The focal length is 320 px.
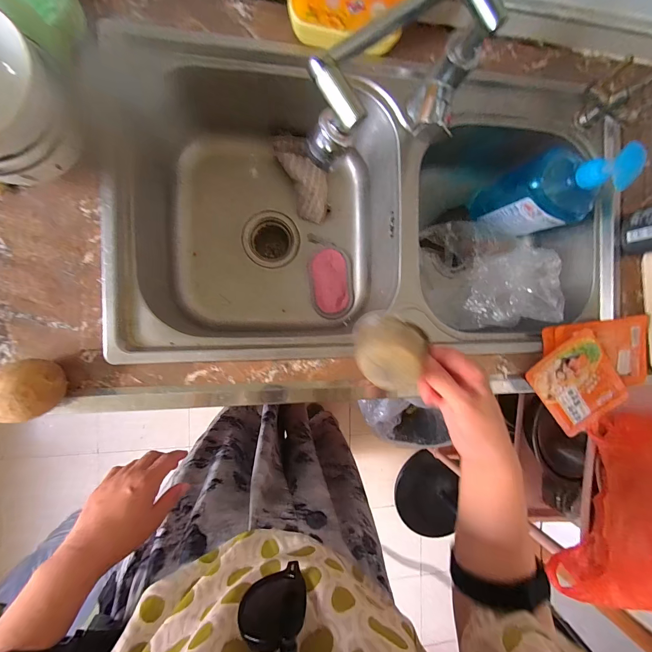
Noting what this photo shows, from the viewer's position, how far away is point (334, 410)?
4.046 ft

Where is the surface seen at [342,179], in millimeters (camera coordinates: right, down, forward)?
(31, -283, 611)

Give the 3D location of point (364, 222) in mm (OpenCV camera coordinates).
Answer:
(74, -199, 611)

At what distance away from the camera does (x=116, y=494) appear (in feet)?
1.10

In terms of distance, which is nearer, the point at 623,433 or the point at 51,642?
the point at 51,642

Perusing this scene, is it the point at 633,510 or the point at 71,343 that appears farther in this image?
the point at 633,510

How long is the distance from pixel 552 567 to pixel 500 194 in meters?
0.76

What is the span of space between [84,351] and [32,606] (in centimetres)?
25.1

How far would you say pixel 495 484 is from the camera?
11.75 inches

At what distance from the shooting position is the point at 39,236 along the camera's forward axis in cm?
38.8

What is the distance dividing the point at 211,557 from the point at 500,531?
0.27 metres

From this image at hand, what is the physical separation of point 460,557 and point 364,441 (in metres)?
1.04

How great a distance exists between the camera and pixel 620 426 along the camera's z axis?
2.048 ft

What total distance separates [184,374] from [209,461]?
8.29 inches

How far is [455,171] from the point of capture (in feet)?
2.08

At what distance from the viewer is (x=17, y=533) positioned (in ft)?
3.50

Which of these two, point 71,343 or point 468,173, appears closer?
point 71,343

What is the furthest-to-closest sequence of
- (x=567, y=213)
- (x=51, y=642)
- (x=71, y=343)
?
1. (x=567, y=213)
2. (x=71, y=343)
3. (x=51, y=642)

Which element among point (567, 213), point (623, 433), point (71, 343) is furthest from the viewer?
point (623, 433)

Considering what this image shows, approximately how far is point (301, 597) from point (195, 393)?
0.904 feet

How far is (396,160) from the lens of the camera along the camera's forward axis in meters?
0.49

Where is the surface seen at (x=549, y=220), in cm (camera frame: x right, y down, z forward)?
(35.7, -17.0, 50.8)

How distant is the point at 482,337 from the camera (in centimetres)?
50.1
